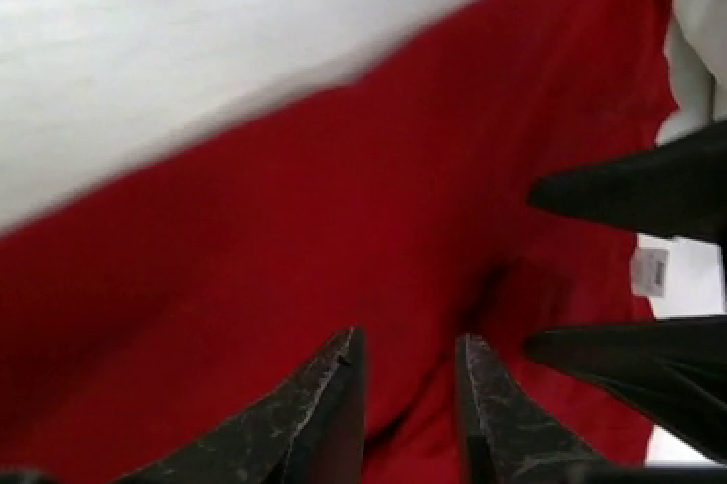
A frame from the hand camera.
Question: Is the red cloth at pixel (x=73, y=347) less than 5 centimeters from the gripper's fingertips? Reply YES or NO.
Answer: NO.

